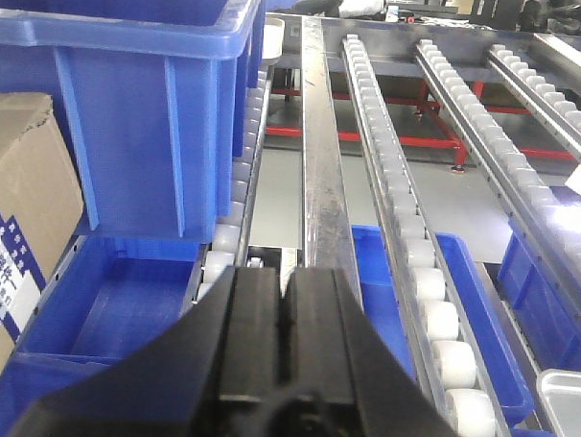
How far would I have to move to get from the surface at (364, 355) to the surface at (441, 402) in a straight line? Roughly 25.5cm
What depth does the camera see the surface at (385, 210) at? Roughly 48.2cm
distance camera the surface at (80, 296) Roughly 95.5cm
Identify the one closer to the camera: the surface at (407, 249) or the surface at (441, 402). The surface at (441, 402)
